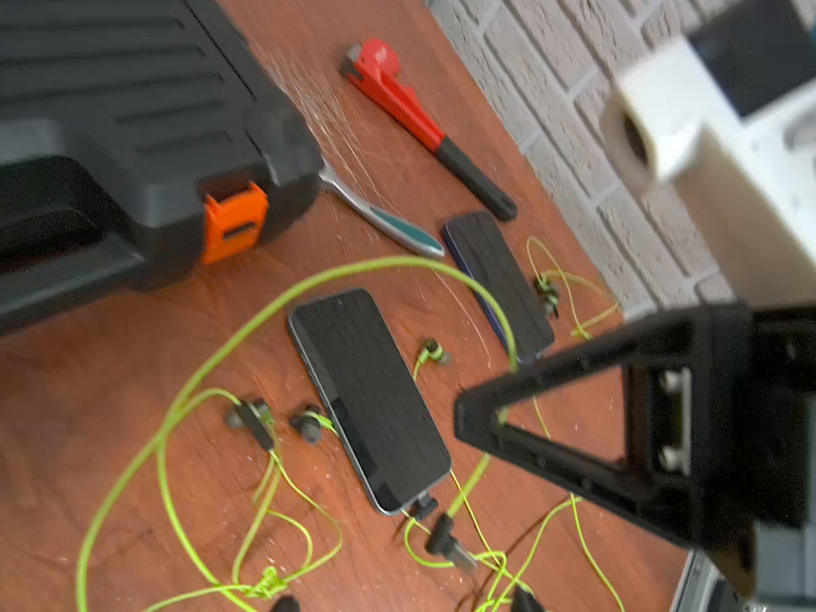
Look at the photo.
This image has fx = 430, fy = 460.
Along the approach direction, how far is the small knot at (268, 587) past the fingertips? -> About 96 mm.
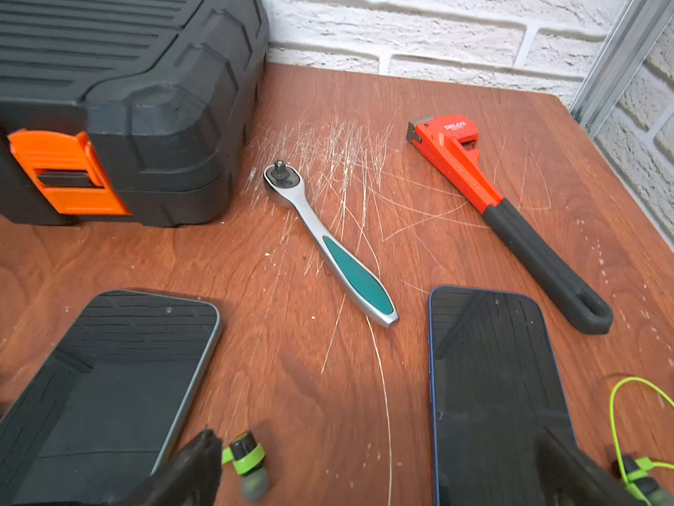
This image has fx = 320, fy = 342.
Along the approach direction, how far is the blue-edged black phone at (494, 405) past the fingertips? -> About 49 mm.
